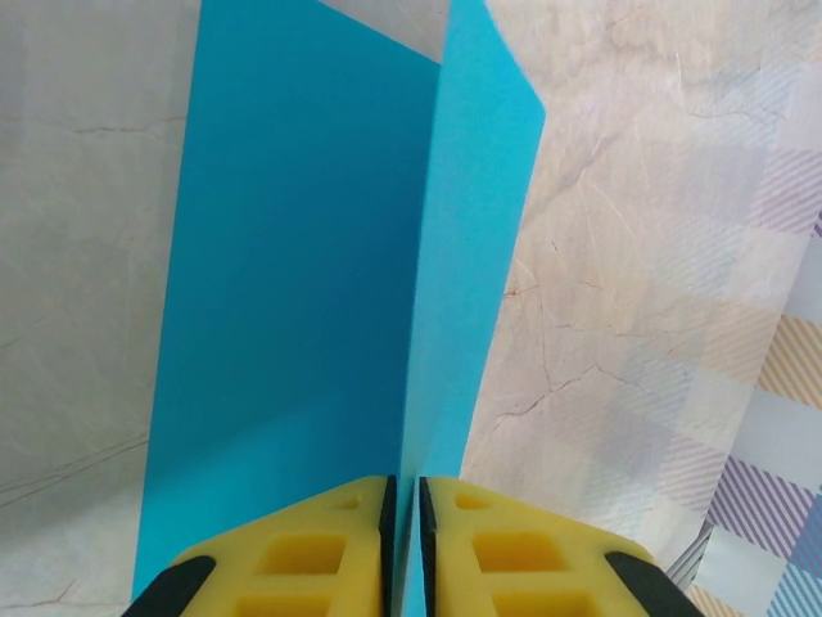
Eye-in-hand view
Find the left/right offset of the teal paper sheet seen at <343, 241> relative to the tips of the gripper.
Left by 1.3 cm.
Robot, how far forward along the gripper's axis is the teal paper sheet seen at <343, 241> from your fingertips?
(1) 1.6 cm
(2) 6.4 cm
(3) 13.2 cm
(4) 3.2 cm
4
